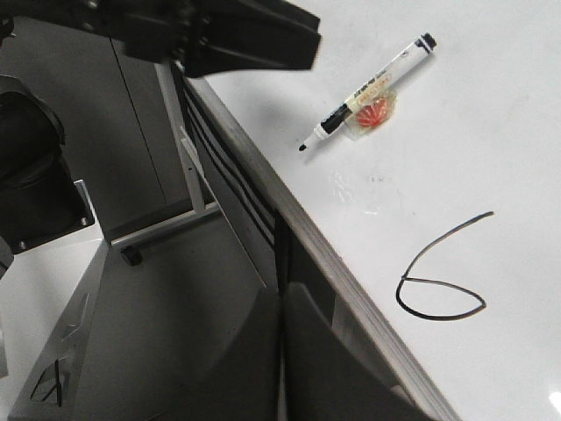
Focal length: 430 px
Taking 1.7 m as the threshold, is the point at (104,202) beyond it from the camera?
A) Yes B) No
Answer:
B
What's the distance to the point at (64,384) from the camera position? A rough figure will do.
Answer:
0.5 m
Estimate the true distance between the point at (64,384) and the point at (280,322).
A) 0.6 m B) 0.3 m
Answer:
A
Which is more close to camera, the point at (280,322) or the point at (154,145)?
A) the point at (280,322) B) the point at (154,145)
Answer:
A
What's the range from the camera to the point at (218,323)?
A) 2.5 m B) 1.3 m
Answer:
B
